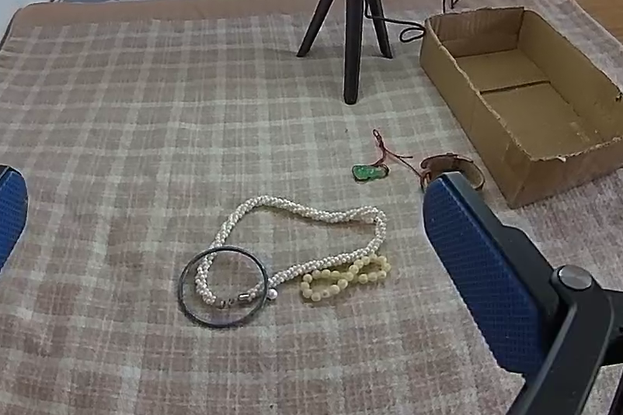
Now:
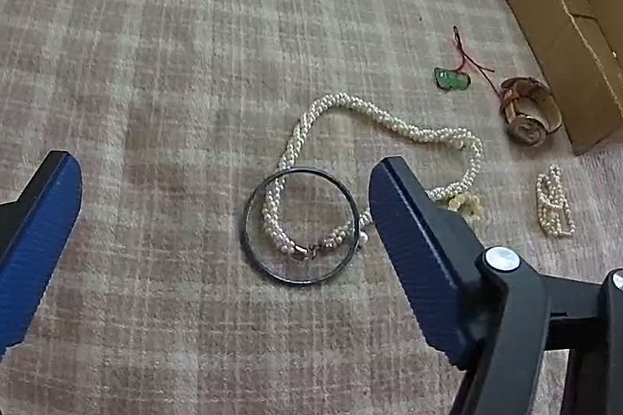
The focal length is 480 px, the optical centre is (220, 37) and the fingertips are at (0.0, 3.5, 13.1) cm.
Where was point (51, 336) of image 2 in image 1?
[46, 354]
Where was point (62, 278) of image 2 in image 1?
[56, 319]
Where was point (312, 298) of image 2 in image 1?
[229, 335]
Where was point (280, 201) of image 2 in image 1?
[209, 271]
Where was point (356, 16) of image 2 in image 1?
[288, 140]
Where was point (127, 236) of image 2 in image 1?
[101, 295]
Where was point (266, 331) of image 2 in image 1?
[191, 356]
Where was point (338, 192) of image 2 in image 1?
[255, 263]
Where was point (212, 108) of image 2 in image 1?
[166, 215]
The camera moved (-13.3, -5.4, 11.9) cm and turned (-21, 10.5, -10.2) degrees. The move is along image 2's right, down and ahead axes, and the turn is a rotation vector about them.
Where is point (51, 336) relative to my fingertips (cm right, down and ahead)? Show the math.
Match in image 1: (46, 354)
Lens distortion: too large to triangulate
Depth by eye ≈ 19.4 cm
Right of the camera ≈ -8.4 cm
Down from the camera ≈ 14.9 cm
From the fingertips = (right, down, depth) − fingertips = (-8.4, 14.9, 19.4) − (0.0, 3.5, 13.1) = (-8.4, 11.4, 6.3) cm
If I closed now, would that point be between the fingertips? no
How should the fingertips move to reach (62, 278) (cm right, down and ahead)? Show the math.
Match in image 1: (56, 319)
Lens distortion: too large to triangulate
Depth by eye ≈ 21.5 cm
Right of the camera ≈ -8.2 cm
Down from the camera ≈ 12.4 cm
From the fingertips = (right, down, depth) − fingertips = (-8.2, 12.4, 21.5) − (0.0, 3.5, 13.1) = (-8.2, 8.9, 8.4) cm
If I closed now, would that point be between the fingertips? no
